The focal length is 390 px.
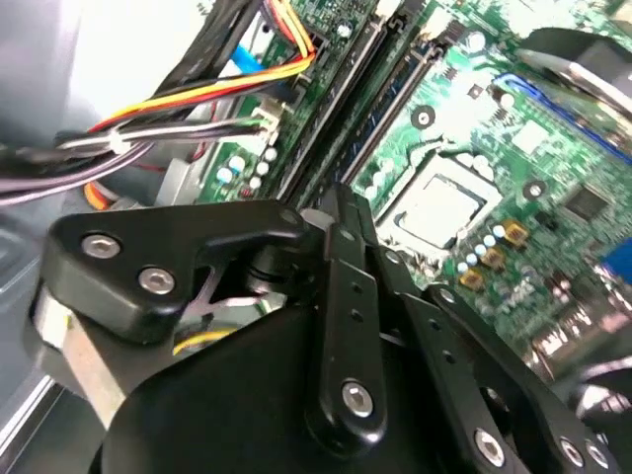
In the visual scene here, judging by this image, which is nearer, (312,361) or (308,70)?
(312,361)

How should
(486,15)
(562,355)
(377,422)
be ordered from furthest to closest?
(562,355) > (486,15) > (377,422)

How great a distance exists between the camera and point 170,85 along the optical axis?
0.457 ft

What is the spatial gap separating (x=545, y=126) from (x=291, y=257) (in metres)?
0.15

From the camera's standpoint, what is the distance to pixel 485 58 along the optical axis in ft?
0.58

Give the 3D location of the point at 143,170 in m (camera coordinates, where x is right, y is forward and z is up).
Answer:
(-0.099, 0.226, 0.037)

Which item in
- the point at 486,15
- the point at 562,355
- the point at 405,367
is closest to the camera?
the point at 405,367

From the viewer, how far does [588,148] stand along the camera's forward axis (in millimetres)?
197

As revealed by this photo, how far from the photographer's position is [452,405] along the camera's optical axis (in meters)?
0.07

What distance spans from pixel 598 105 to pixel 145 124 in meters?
0.15

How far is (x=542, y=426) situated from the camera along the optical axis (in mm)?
84

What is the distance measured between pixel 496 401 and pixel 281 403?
0.06 meters

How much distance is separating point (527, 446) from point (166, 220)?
3.75 inches

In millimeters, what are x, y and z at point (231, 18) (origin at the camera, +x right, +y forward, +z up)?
(-27, 127, 70)

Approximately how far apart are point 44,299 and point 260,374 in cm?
4.4

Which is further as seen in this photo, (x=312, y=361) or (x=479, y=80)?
(x=479, y=80)

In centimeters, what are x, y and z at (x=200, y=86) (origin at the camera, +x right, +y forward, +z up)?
(-4.0, 13.9, 5.2)

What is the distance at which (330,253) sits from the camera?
4.30 inches

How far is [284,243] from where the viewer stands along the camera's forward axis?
0.380 feet

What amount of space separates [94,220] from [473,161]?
177 millimetres

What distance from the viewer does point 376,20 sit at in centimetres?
15.2

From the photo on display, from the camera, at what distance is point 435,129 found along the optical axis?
0.638 feet

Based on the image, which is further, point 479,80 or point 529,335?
point 529,335
